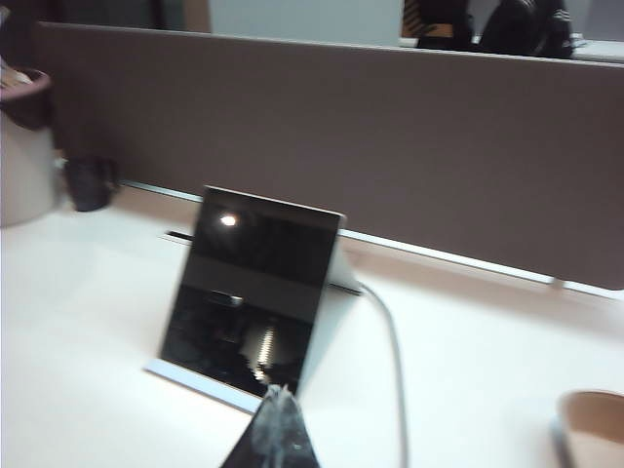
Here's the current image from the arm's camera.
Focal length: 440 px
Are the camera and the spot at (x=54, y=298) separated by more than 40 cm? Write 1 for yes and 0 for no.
1
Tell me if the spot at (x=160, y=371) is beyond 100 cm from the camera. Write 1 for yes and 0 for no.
0
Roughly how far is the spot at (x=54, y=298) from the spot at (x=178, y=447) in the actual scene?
My estimate is 35.4 cm.
